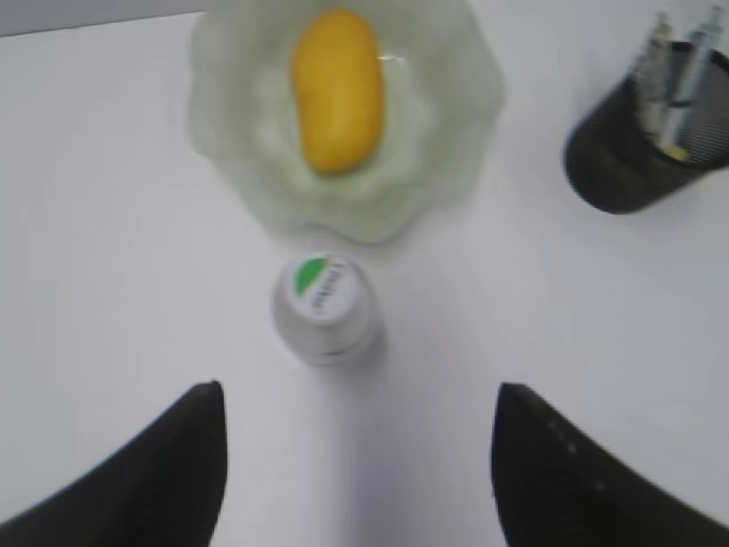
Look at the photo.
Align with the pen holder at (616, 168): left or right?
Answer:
right
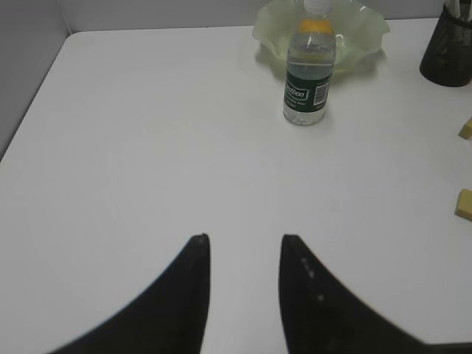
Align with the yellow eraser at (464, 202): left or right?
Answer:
right
